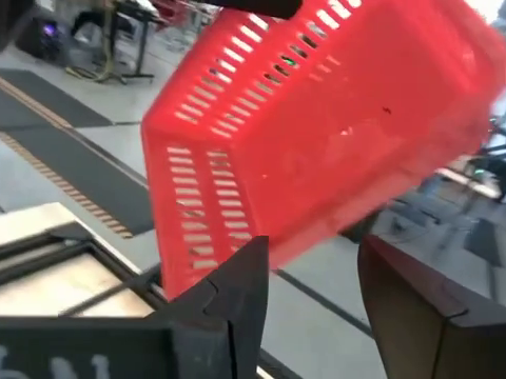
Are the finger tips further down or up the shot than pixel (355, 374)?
up
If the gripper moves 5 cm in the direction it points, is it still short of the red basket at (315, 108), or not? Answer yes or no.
yes
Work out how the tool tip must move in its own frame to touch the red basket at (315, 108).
right: 0.8 cm, up: 2.9 cm, forward: 11.4 cm
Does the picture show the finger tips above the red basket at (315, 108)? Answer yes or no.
no
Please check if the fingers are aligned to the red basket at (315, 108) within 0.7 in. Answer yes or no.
no
